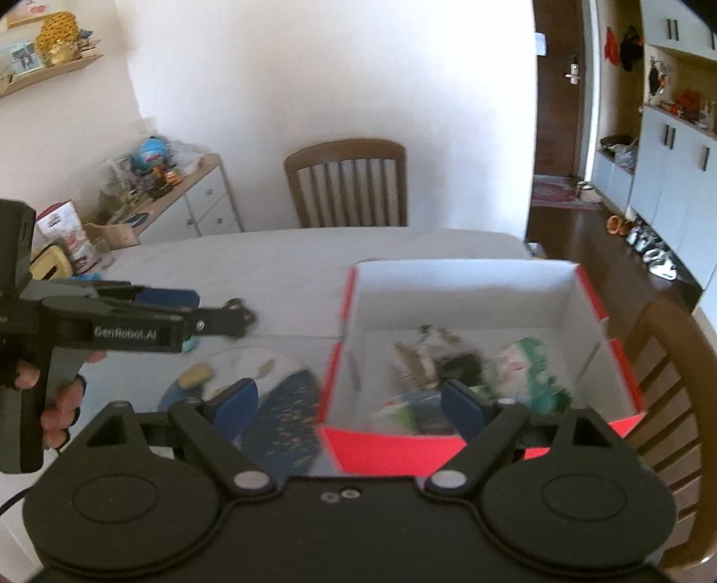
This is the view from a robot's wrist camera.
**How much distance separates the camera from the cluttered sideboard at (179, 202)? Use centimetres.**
104.2 centimetres

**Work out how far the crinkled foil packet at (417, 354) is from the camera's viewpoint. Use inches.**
14.5 inches

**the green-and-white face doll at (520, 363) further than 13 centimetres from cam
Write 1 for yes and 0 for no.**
1

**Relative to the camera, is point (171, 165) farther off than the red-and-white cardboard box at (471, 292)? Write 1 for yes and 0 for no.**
1

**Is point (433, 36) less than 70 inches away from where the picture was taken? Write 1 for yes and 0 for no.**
1

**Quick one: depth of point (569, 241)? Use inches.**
72.8 inches

